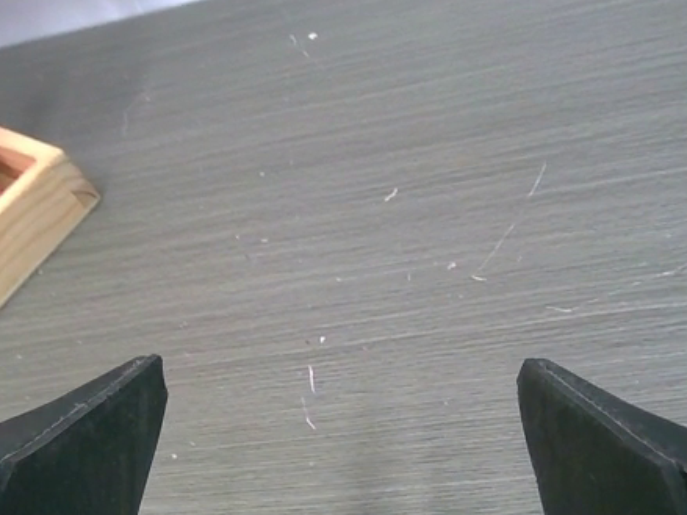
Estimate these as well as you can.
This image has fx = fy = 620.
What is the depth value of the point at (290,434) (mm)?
320 mm

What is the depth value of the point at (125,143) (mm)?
514 mm

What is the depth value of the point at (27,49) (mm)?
662 mm

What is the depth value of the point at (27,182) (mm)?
425 mm

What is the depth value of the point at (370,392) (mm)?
324 mm

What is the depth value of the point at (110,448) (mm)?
115 mm

